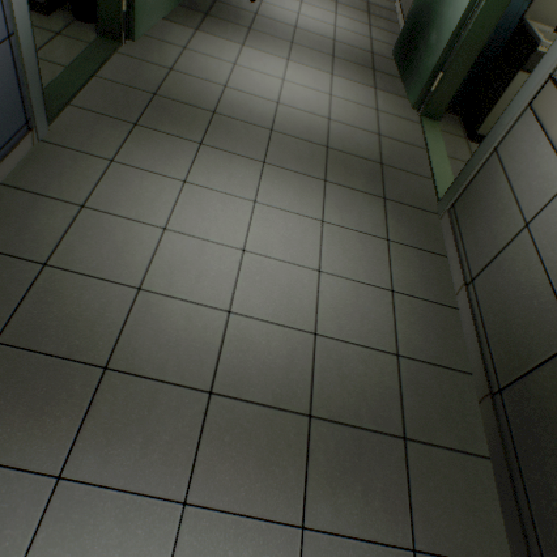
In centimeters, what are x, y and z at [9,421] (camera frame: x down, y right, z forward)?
(59, -110, 162)

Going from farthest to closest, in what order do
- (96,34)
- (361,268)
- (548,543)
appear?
(96,34) → (361,268) → (548,543)

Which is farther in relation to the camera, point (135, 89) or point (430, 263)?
point (135, 89)

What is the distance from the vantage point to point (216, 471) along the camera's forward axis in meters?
1.72

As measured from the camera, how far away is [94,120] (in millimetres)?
3094

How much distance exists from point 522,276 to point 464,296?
471 mm

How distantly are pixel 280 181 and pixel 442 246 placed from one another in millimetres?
1316

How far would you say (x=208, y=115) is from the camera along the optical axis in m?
3.56

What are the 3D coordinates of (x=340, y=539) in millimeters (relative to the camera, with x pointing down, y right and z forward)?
(1094, 258, 1677)

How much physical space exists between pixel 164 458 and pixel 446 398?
1545 mm

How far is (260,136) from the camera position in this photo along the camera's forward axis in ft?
11.7

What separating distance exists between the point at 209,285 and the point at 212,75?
8.33 ft

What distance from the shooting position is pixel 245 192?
3.02 metres

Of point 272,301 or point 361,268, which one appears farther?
point 361,268

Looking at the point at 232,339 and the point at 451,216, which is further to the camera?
the point at 451,216

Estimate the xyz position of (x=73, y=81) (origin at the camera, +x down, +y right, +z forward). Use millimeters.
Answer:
(-1504, -1587, 3299)

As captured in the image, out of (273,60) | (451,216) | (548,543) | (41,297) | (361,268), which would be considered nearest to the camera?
(548,543)

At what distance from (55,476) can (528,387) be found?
2.17 meters

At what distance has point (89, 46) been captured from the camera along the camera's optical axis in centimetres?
371

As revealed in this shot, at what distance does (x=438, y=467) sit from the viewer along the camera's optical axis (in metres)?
2.02

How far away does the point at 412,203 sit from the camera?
3.52 meters

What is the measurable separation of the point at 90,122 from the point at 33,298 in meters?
1.62

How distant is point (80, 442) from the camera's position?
164 cm
